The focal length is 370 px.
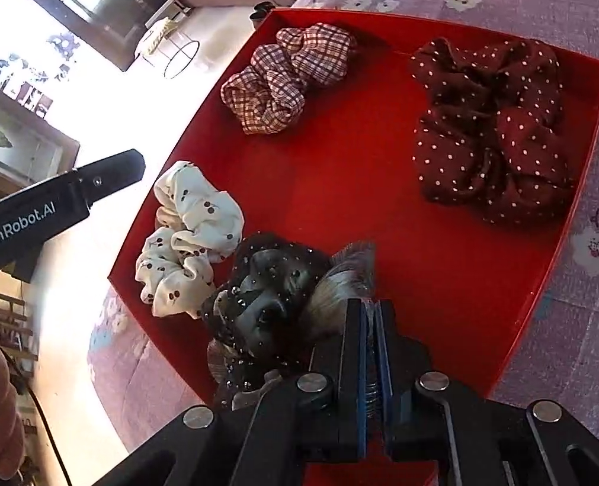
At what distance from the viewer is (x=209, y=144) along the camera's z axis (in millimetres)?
250

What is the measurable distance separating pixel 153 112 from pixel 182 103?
32.1 cm

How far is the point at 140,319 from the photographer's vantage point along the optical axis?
0.21 metres

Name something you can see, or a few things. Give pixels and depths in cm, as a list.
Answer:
- maroon polka-dot scrunchie (493, 132): 13.8 cm
- plaid scrunchie (285, 76): 21.0 cm
- dark sequinned hair bow (274, 303): 14.6 cm

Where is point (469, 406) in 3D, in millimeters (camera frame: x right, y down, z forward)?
(35, 36, 66)

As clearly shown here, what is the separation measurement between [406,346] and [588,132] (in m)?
0.14

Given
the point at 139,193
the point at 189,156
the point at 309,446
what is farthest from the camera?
the point at 139,193

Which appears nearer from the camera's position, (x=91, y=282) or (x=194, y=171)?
(x=194, y=171)

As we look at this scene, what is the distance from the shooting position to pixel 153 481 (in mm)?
57

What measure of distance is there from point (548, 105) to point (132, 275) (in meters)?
0.28

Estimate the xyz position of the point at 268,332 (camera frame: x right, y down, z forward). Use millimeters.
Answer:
(-13, 36, 145)

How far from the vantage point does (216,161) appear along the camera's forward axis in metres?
0.25

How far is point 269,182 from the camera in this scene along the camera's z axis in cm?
22.7

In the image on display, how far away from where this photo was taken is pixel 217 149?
0.829 feet

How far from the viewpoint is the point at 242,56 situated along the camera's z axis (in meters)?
0.24

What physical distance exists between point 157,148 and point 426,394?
210.1 cm

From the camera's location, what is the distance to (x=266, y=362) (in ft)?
0.48

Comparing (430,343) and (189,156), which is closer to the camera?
(430,343)
